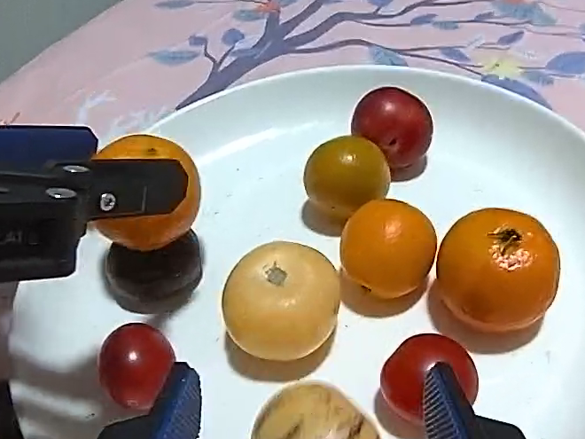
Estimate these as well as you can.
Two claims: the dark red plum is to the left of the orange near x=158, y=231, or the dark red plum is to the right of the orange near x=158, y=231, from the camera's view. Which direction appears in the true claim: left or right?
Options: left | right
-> right
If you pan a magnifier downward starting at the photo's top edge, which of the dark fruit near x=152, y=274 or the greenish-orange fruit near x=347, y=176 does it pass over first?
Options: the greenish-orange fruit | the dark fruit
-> the greenish-orange fruit
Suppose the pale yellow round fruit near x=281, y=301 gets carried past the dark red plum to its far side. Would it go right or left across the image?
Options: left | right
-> right
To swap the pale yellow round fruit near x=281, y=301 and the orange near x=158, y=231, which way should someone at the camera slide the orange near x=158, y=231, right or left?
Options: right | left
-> right
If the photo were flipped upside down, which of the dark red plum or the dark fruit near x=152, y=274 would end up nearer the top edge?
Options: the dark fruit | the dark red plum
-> the dark fruit
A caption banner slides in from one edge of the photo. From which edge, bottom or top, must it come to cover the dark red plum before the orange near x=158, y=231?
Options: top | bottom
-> top
